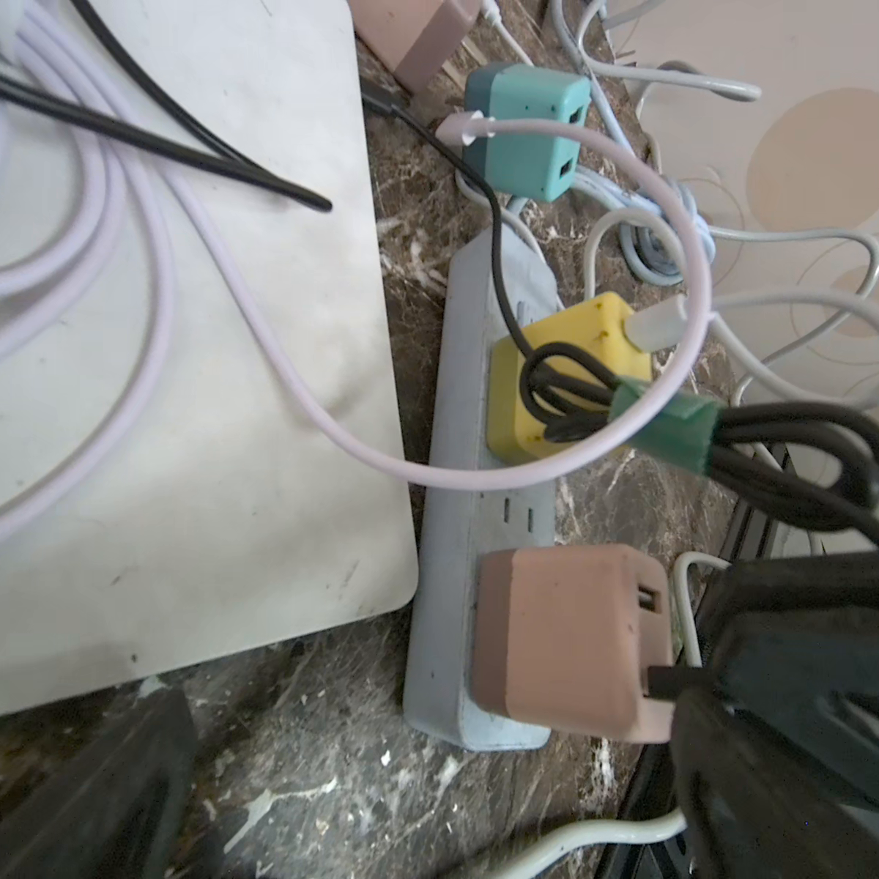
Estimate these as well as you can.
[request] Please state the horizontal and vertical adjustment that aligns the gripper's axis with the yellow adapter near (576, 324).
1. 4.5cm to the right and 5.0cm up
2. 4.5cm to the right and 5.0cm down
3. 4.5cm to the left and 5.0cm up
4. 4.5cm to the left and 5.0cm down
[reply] 1
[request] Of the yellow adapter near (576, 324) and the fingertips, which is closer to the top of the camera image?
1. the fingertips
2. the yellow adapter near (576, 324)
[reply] 2
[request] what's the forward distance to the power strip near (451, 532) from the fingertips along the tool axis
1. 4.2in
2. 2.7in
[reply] 2
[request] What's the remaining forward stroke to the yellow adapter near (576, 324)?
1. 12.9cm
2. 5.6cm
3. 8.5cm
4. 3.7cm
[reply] 3
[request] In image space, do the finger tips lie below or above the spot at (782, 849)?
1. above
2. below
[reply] 1
